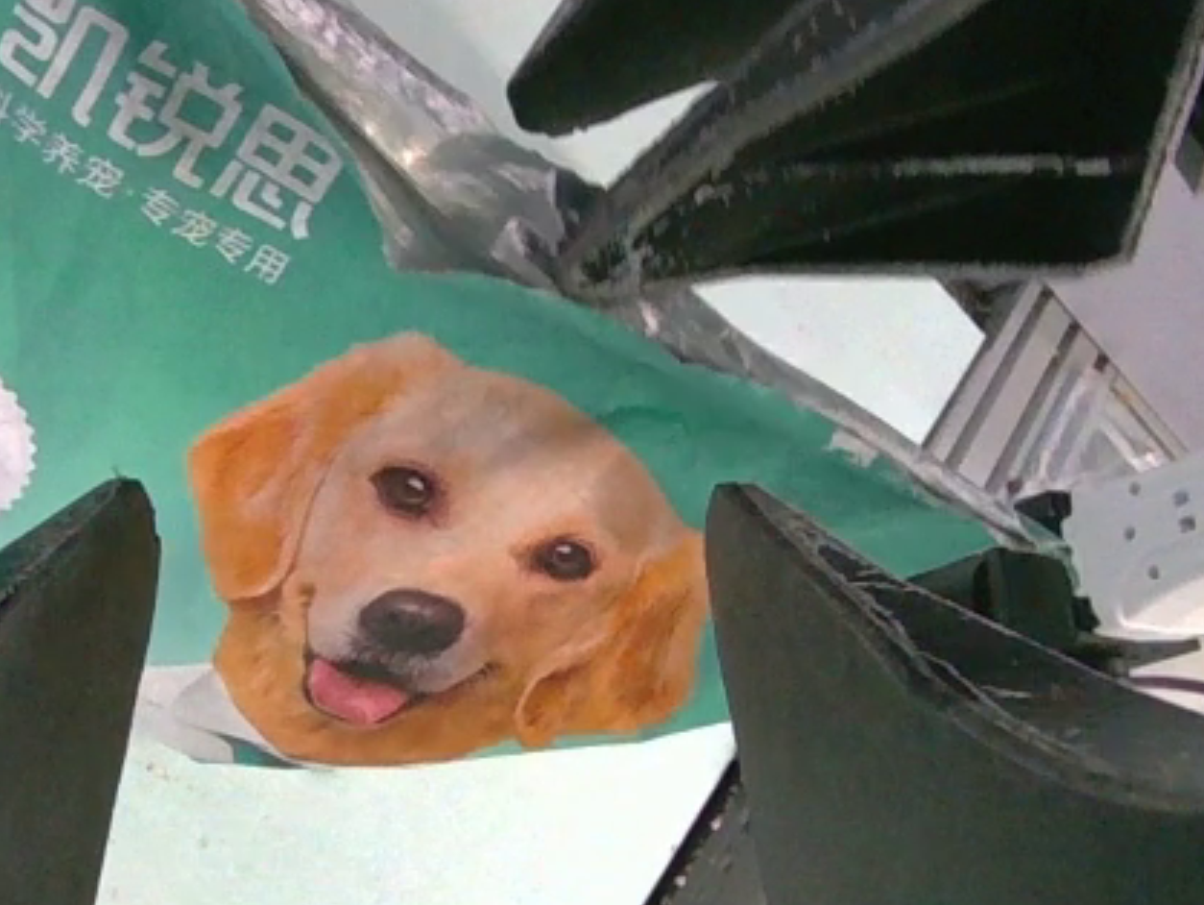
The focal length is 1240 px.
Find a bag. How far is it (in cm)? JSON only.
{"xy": [424, 453], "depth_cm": 23.9}
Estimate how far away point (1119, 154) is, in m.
0.16
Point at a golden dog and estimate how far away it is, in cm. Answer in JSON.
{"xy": [450, 549], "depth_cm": 24.9}
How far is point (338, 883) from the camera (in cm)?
47.4
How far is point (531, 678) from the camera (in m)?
0.27
